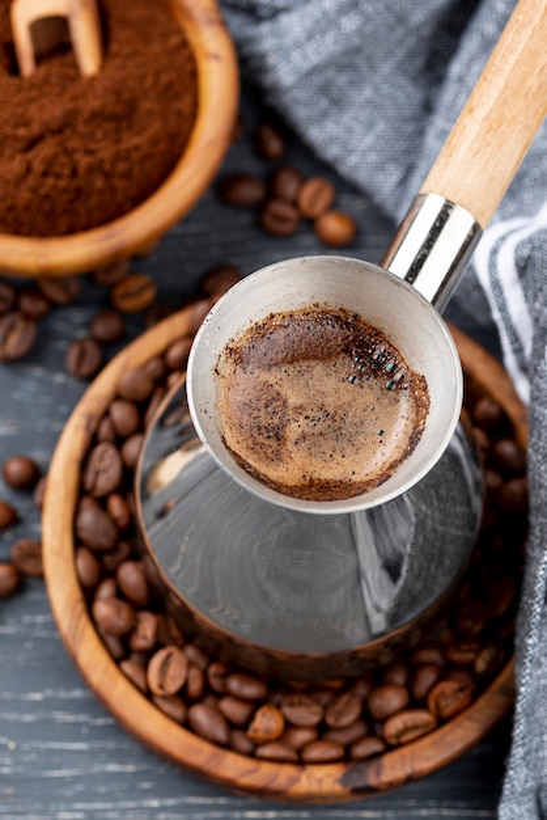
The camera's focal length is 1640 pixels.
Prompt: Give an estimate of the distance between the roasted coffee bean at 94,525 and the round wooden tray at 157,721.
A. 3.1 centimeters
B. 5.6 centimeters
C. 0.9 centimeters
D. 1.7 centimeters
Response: B. 5.6 centimeters

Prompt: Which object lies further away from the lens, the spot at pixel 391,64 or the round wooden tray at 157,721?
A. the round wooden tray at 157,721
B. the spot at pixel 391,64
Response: B. the spot at pixel 391,64

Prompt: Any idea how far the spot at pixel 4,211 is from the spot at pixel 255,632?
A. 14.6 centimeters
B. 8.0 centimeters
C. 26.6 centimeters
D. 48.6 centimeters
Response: A. 14.6 centimeters

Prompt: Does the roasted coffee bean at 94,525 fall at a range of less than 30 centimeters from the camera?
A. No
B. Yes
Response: A. No

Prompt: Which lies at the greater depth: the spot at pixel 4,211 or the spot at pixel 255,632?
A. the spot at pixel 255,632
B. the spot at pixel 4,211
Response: B. the spot at pixel 4,211

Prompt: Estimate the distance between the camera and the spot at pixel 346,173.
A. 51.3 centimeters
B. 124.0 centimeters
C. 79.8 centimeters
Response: A. 51.3 centimeters

